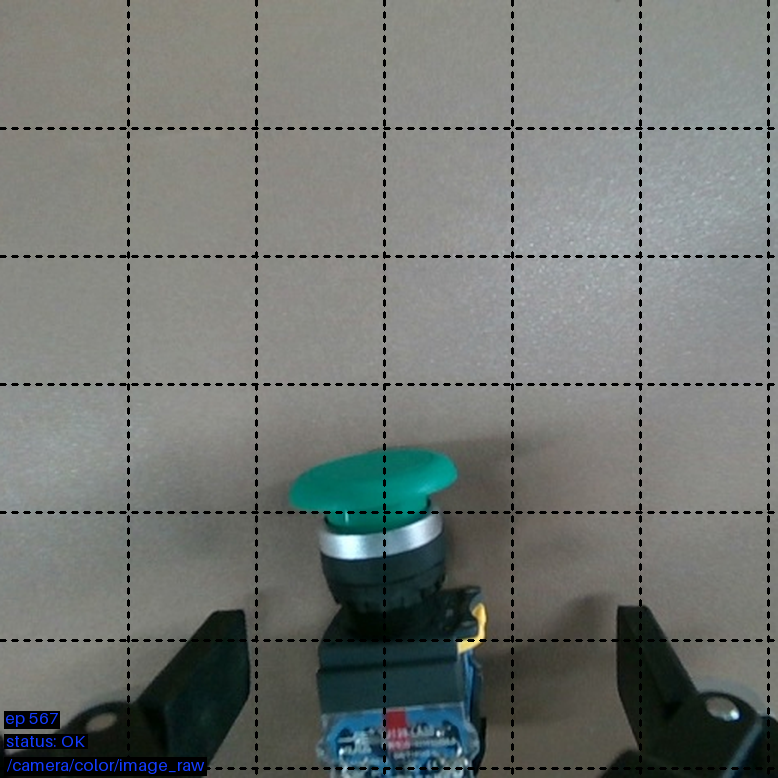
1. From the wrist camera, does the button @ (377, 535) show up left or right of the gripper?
Looks like left.
